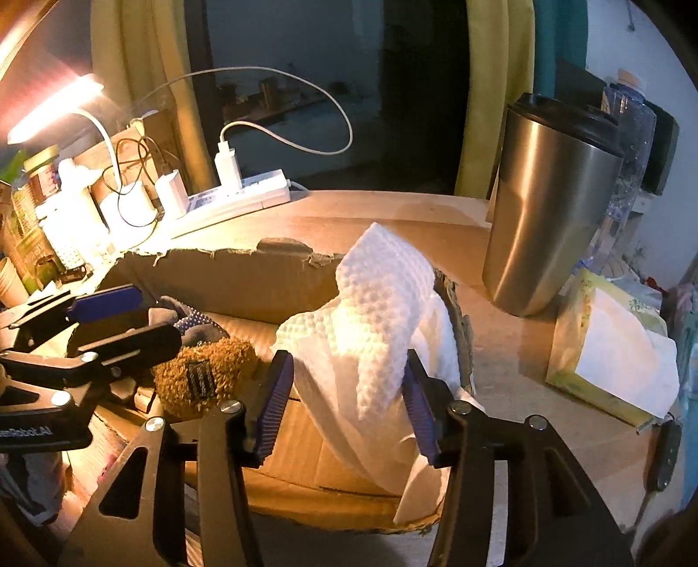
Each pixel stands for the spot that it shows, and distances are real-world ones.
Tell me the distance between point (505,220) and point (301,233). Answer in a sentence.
The vector from point (505,220) to point (301,233) has a length of 213 millimetres.
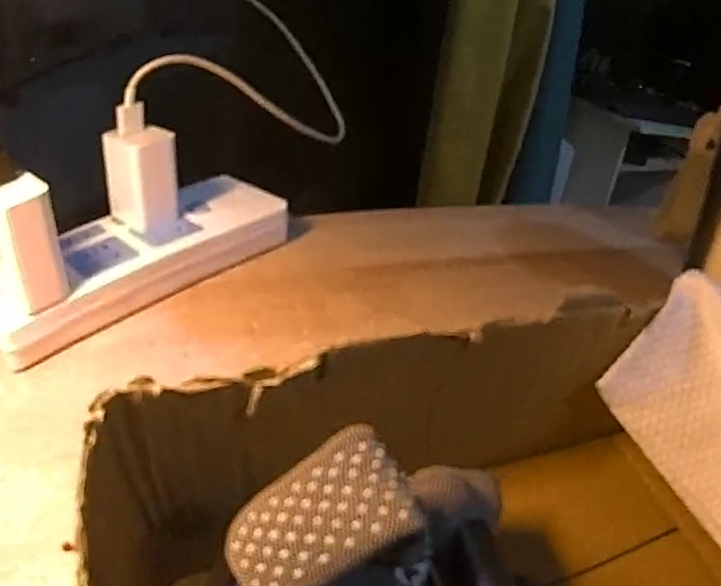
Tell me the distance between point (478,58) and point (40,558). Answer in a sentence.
The vector from point (478,58) to point (40,558) has a length of 812 millimetres.
